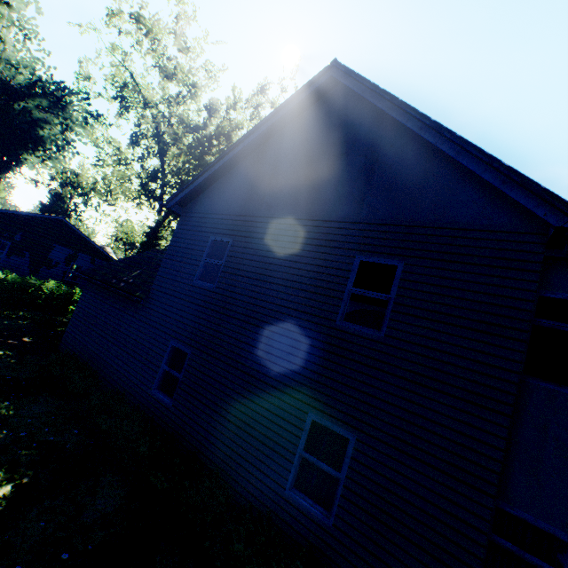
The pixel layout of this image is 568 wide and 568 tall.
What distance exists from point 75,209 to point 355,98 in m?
51.9

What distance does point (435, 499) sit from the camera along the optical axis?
4449mm

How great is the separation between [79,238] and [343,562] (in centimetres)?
2801

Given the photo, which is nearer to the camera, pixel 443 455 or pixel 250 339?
pixel 443 455

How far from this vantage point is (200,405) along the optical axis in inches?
292

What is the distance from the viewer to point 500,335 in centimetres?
463

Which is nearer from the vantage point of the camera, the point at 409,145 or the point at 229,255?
the point at 409,145

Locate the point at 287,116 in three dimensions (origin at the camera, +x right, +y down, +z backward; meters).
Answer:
(0.12, -5.09, -8.65)

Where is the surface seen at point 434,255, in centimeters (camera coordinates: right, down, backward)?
(292, -56, -552)

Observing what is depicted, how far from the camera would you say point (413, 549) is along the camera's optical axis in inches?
174

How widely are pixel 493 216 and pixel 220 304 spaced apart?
6.62 meters

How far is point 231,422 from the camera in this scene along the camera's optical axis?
6785mm

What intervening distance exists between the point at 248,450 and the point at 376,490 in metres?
2.79

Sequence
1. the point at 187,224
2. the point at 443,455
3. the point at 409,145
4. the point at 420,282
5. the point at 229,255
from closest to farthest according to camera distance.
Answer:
the point at 443,455
the point at 420,282
the point at 409,145
the point at 229,255
the point at 187,224

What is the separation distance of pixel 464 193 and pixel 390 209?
4.58 ft

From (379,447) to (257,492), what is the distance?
2.82 m

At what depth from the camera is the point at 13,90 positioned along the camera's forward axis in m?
19.5

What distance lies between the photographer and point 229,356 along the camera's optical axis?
7.40 metres

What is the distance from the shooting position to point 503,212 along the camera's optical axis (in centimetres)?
512

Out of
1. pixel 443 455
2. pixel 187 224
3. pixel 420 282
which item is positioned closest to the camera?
pixel 443 455

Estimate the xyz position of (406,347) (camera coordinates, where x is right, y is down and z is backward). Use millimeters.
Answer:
(2276, 1184, -5297)

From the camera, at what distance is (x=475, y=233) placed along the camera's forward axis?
5.26 metres

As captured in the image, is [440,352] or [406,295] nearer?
[440,352]
